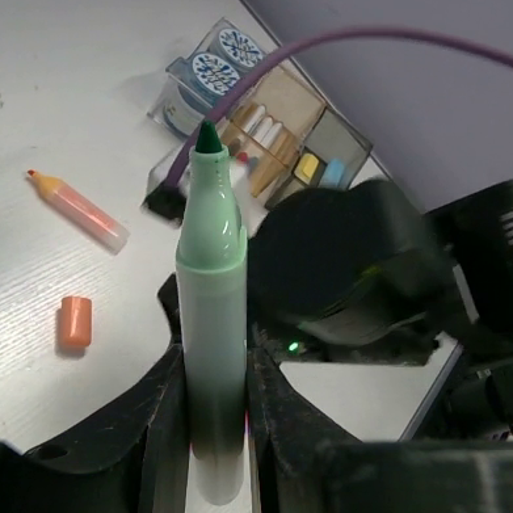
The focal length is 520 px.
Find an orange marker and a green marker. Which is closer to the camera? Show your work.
Orange marker: at (54, 190), depth ≈ 44.7 cm
Green marker: at (211, 259), depth ≈ 9.8 cm
Comparison: 9.8 < 44.7
Answer: green marker
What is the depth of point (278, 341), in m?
0.28
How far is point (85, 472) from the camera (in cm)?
4.3
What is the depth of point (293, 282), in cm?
20.3
